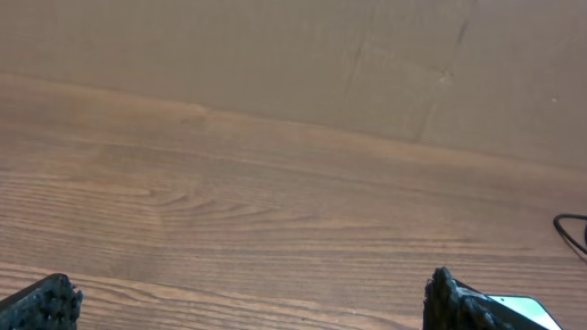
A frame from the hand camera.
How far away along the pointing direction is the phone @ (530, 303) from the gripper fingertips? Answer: about 0.175 meters
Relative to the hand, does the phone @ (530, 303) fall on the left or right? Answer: right
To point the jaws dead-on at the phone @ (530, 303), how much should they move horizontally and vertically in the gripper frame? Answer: right: 0.254 meters; down: 0.192 meters
